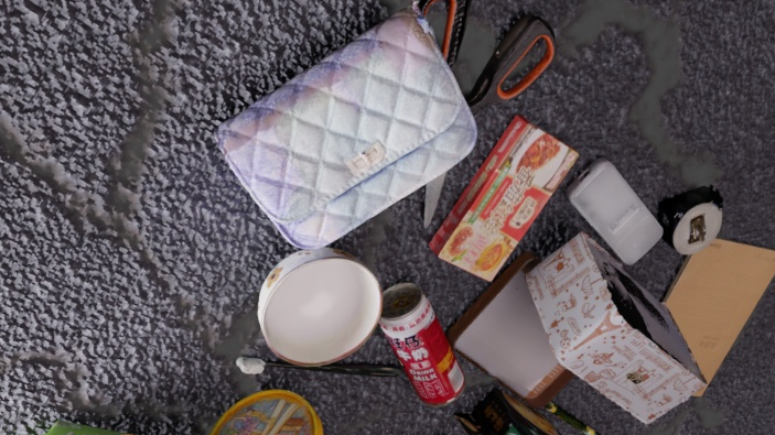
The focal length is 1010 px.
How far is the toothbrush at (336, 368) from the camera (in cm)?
100.2
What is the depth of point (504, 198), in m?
0.957
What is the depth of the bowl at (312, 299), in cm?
91.9
